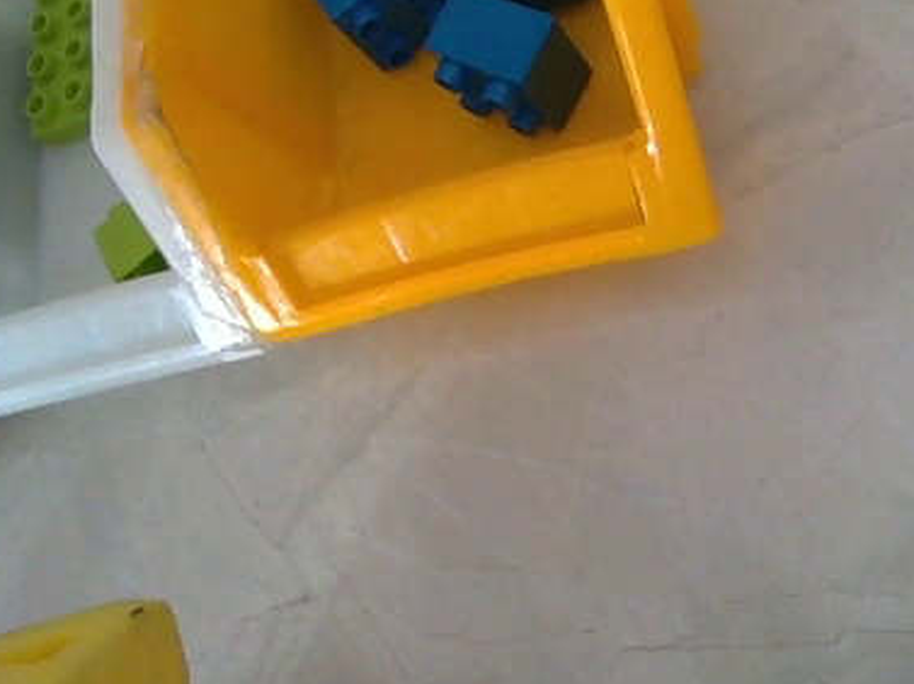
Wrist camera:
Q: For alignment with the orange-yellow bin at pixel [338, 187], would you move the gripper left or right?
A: Looks like left.
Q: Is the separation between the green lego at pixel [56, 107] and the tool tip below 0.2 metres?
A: No
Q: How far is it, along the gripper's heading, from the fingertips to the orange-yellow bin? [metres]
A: Looks like 0.195 metres.
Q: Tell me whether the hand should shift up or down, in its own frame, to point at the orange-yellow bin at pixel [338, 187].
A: Move down.
